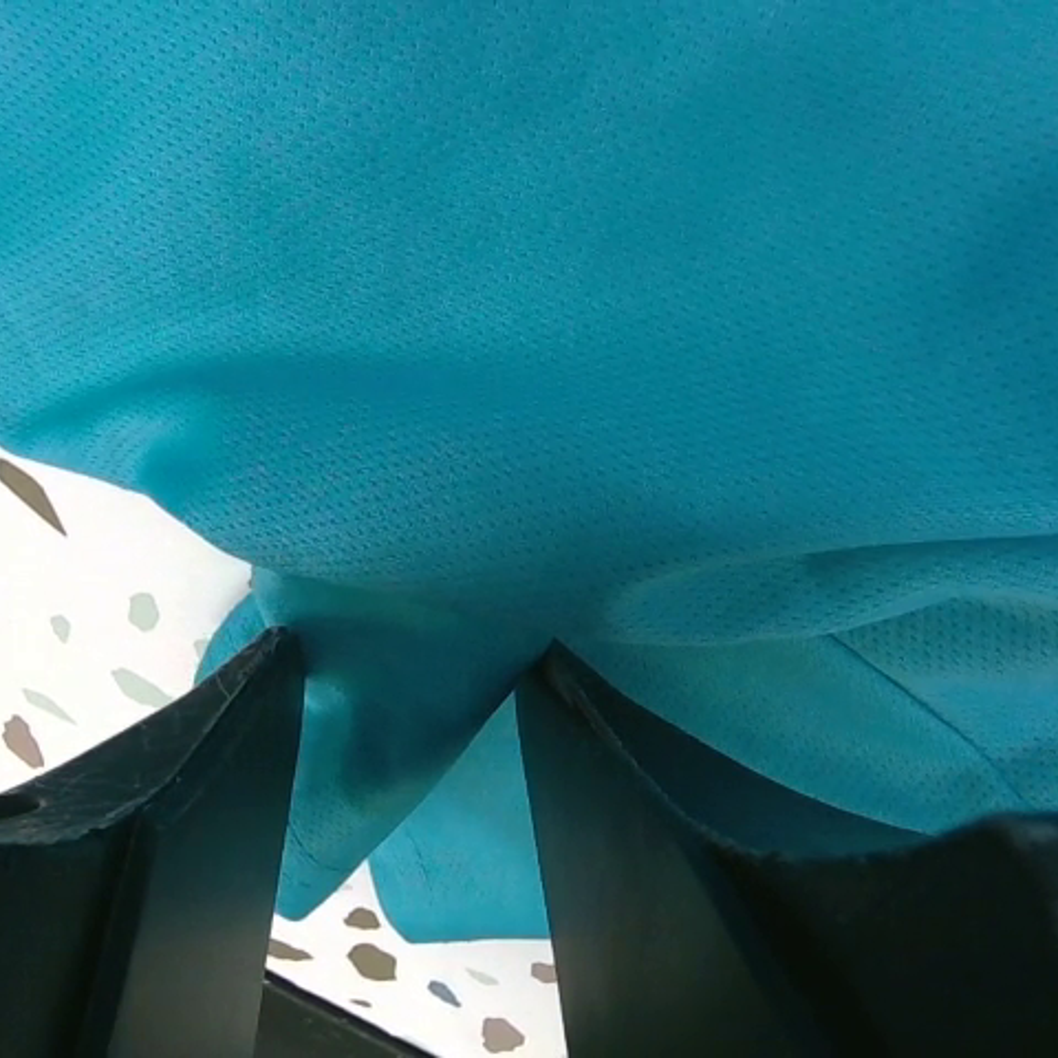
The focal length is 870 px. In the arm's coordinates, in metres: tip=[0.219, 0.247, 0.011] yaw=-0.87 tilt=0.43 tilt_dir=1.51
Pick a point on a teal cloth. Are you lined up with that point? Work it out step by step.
Teal cloth: pixel (649, 331)
Going straight down, the gripper lands at: (406, 646)
Gap right in the picture ≈ 0.031 m
Gap up in the picture ≈ 0.059 m
Picture right, in the arm's axes = (cos(yaw), sin(yaw)) = (cos(-0.87), sin(-0.87)) = (0.645, -0.764)
Picture up, in the arm's axes = (-sin(yaw), cos(yaw)) = (0.764, 0.645)
Move = gap right × picture right + gap up × picture up = 0.031 × (0.645, -0.764) + 0.059 × (0.764, 0.645) = (0.065, 0.014) m
Goal = tip + move = (0.219, 0.247) + (0.065, 0.014) = (0.284, 0.261) m
Length of the move = √(0.065² + 0.014²) = 0.066 m
Lined up (within 0.02 m)? 0.066 ≥ 0.02, so no
